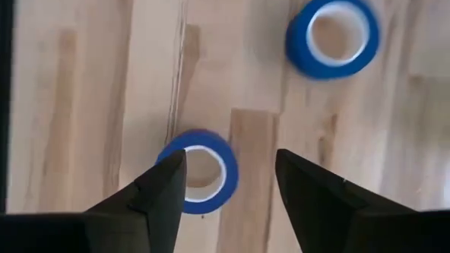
pre-approach gripper alignment for the blue tape roll located at <201, 170> (cm; count right and down as positive)	(-2.0, 6.2)
TCP to the blue tape roll located at <201, 170> along tool axis (cm)	8.5
